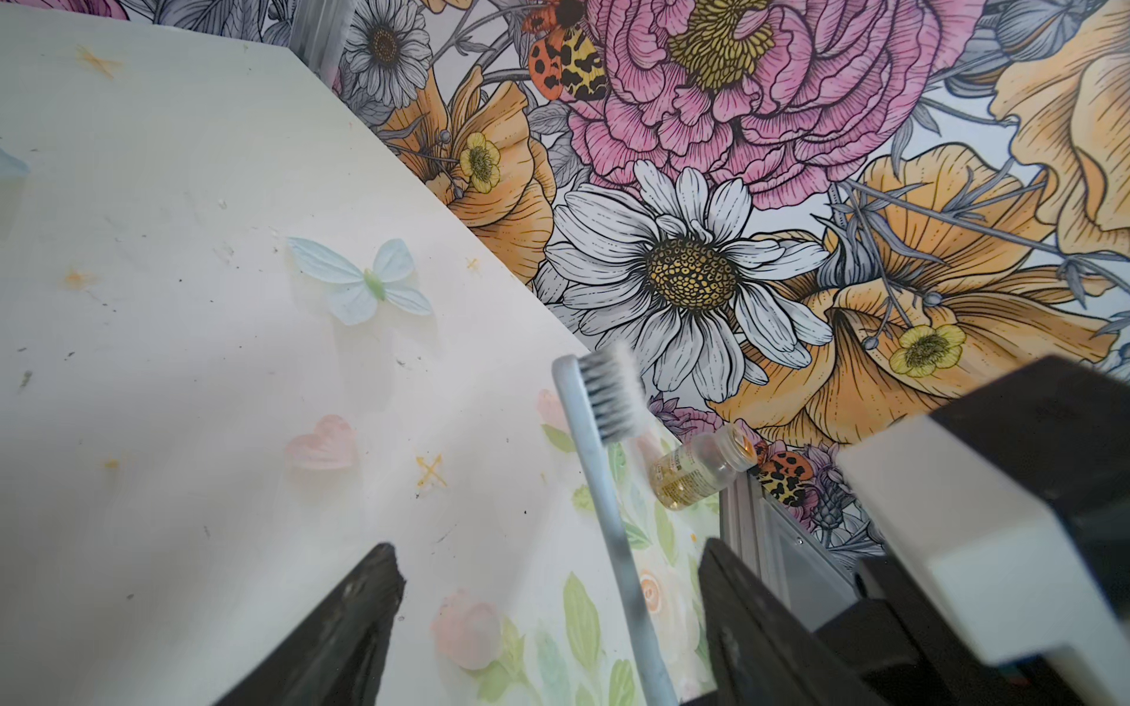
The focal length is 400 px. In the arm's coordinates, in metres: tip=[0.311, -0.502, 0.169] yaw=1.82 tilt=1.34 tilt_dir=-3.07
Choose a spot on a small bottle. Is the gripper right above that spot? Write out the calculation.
Small bottle: pixel (708, 462)
Going straight down, the gripper lands at: (342, 671)
Offset right in the image ~ 0.255 m
Offset up in the image ~ 0.161 m
Image right, in the arm's axes = (cos(yaw), sin(yaw)) = (cos(1.82), sin(1.82)) = (-0.247, 0.969)
Image up, in the arm's axes = (-sin(yaw), cos(yaw)) = (-0.969, -0.247)
Move = offset right * image right + offset up * image up = 0.255 * (-0.247, 0.969) + 0.161 * (-0.969, -0.247) = (-0.219, 0.207) m
Target = tip + move = (0.311, -0.502) + (-0.219, 0.207) = (0.092, -0.295) m
Distance to move = sqrt((-0.219)**2 + 0.207**2) = 0.301 m
Lined up (within 0.02 m)? 0.301 >= 0.02, so no
